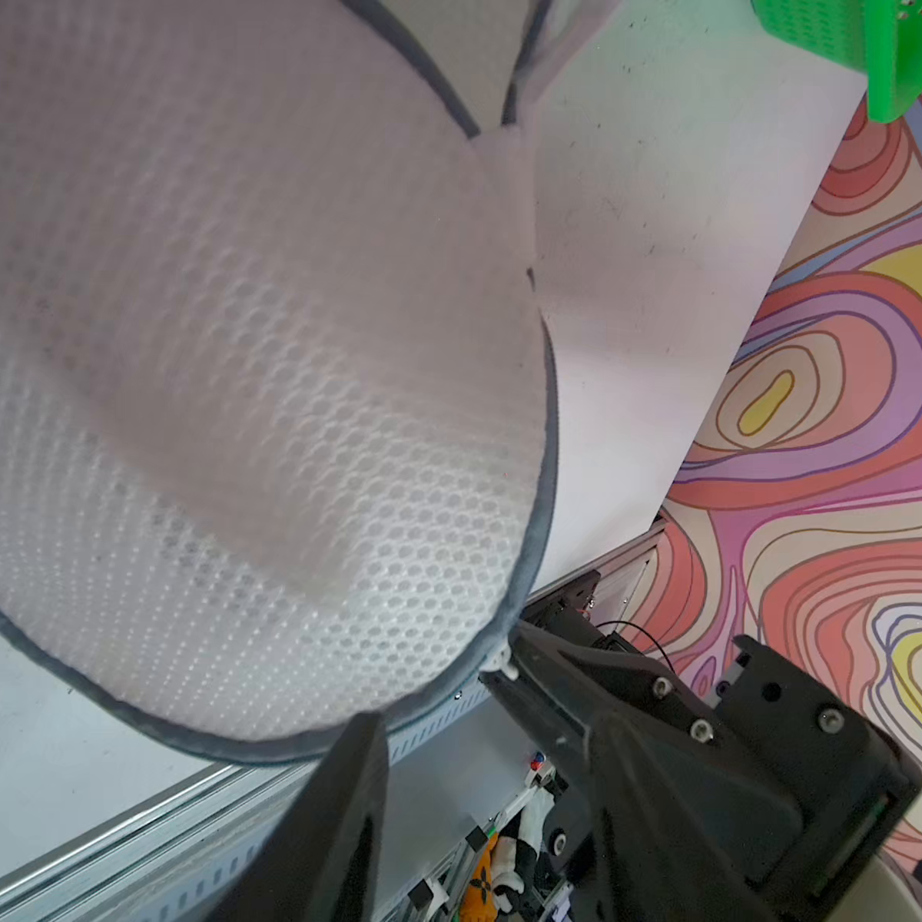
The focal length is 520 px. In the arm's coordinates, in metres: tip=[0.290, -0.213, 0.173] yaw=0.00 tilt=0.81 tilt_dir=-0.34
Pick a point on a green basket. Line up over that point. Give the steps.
Green basket: pixel (890, 40)
Where the gripper would land: (356, 597)
Gap right in the picture ≈ 0.322 m
Gap up in the picture ≈ 0.081 m
Picture right, in the arm's axes = (cos(yaw), sin(yaw)) = (cos(0.00), sin(0.00)) = (1.000, 0.000)
Picture up, in the arm's axes = (-sin(yaw), cos(yaw)) = (0.000, 1.000)
Move = gap right × picture right + gap up × picture up = 0.322 × (1.000, 0.000) + 0.081 × (0.000, 1.000) = (0.322, 0.081) m
Target = tip + move = (0.290, -0.213) + (0.322, 0.081) = (0.612, -0.132) m
Length of the move = √(0.322² + 0.081²) = 0.332 m
Lined up already (within 0.02 m)? 0.332 ≥ 0.02, so no
